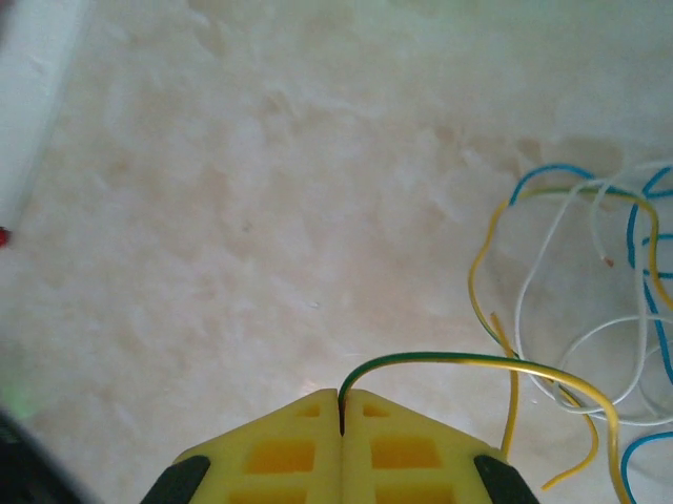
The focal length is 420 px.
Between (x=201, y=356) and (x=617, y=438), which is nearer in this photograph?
(x=617, y=438)

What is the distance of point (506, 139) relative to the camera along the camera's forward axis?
0.583 feet

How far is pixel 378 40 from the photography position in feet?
0.667

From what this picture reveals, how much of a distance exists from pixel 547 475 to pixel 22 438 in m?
0.329

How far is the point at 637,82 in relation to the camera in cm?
16.0

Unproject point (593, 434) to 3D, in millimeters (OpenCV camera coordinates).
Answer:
(99, 69, 158)

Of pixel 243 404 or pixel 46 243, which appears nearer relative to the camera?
pixel 243 404

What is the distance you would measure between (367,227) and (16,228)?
274mm

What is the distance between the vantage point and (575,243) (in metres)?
0.165

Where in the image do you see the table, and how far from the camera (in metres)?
(211, 210), 0.235 metres

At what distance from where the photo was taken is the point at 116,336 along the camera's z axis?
0.258 meters

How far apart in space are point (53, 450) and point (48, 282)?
0.113m

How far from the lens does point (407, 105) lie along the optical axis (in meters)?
0.195

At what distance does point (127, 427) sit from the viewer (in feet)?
0.817

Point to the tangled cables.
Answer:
(573, 189)

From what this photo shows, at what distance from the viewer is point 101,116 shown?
0.276 m

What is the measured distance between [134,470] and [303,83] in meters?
0.245

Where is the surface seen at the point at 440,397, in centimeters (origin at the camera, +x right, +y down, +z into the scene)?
(4.5, 6.2, 18.1)

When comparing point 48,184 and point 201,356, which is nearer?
point 201,356
